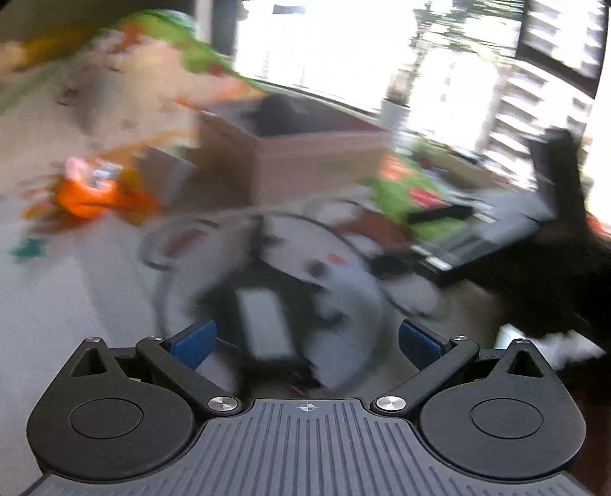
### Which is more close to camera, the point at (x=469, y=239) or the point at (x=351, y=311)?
The point at (x=469, y=239).

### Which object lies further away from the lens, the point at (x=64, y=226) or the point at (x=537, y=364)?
The point at (x=64, y=226).

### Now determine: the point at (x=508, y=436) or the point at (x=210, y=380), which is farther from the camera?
The point at (x=210, y=380).

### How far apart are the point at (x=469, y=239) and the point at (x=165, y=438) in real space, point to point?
About 180 mm.

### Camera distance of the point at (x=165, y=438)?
About 44 mm.

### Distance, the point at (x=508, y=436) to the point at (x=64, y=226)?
About 334 mm.

